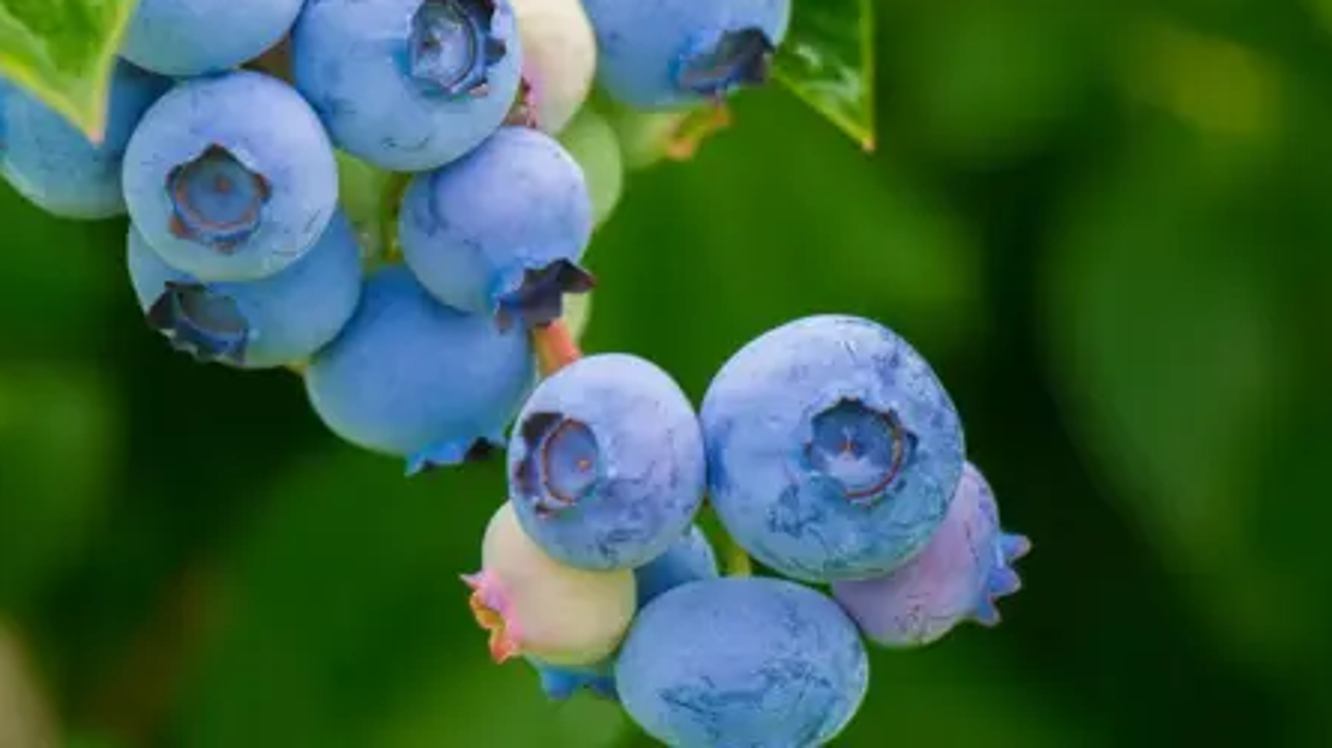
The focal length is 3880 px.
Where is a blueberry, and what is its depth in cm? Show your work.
Pixel: (830, 450)
Edge pixels: (770, 333), (890, 569)
Span in pixels = √((890 - 770)² + (569 - 333)²) = 265 px
Physical span ≈ 1.6 cm
Distance from the camera = focal length × physical span / span in pixels = 3880 × 1.6 / 265 = 23.4 cm
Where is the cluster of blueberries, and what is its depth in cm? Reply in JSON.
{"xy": [510, 184], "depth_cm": 24.4}
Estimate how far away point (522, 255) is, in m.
0.241
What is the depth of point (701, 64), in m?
0.260
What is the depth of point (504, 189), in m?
0.243
